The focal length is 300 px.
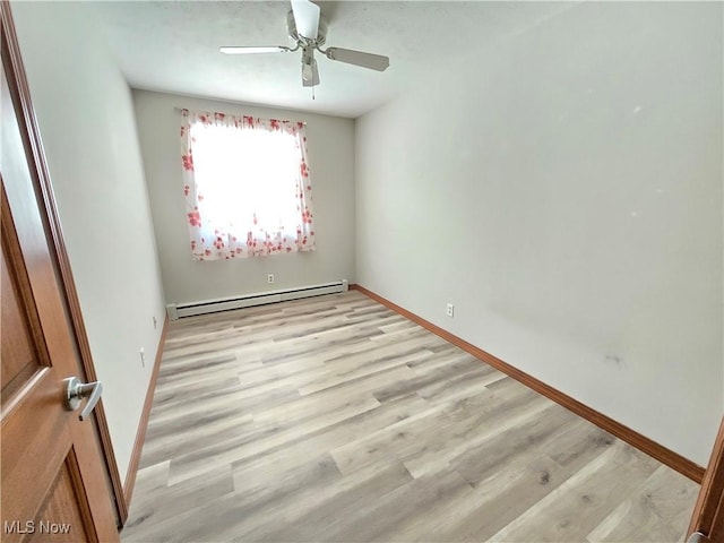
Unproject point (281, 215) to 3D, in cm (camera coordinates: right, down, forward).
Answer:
(-94, -65, 350)

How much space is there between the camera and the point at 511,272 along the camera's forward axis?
6.92ft

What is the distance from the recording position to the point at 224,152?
10.2 ft

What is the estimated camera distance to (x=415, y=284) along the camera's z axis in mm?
3090

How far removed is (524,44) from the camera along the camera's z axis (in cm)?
185

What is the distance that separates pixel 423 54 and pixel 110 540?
2.85 m

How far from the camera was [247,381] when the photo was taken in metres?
2.14

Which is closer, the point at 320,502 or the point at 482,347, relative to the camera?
the point at 320,502

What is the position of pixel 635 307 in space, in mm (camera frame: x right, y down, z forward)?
(1392, 182, 1535)

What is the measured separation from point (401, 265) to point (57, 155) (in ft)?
8.90

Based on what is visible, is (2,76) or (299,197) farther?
(299,197)

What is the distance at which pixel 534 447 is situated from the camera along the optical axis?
5.18 ft

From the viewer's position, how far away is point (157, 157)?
2930 millimetres

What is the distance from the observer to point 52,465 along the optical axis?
57 centimetres

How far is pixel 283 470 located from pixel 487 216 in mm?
2042

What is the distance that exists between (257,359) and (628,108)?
9.14 ft

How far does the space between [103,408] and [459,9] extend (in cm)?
250

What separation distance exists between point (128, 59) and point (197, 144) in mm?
884

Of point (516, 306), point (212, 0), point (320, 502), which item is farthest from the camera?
point (516, 306)

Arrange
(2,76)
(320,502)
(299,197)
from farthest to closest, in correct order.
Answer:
1. (299,197)
2. (320,502)
3. (2,76)

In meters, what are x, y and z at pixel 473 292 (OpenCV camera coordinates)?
(0.90, 0.17, 2.43)

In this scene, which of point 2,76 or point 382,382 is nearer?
point 2,76

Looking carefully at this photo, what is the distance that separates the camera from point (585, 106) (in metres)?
1.61
